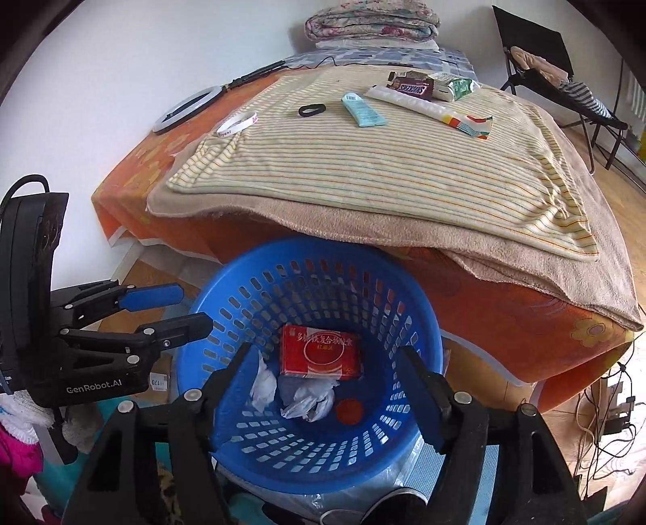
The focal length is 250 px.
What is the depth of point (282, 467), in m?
0.18
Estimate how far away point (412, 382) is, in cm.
9.0
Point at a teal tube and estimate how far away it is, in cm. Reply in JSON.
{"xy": [363, 111], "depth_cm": 26.4}
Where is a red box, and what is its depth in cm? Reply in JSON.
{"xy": [321, 355], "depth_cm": 37.5}
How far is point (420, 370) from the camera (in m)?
0.09
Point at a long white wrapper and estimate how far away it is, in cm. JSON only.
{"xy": [436, 111], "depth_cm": 24.7}
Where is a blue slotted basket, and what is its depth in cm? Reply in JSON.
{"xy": [226, 323], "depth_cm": 28.4}
